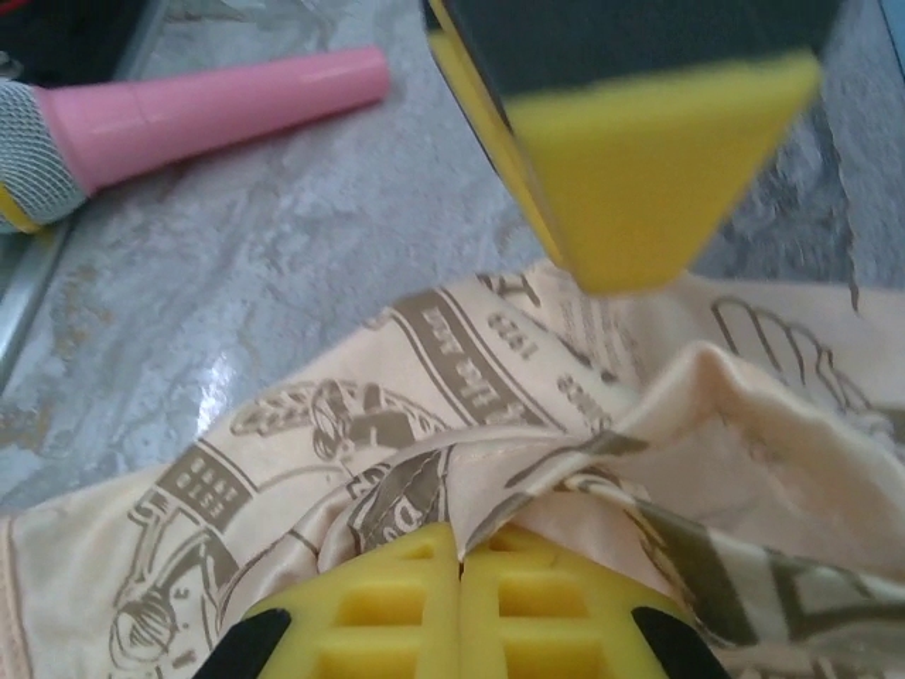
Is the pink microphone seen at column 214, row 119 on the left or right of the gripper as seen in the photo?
Left.
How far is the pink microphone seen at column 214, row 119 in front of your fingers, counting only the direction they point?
Approximately 15.8 centimetres.
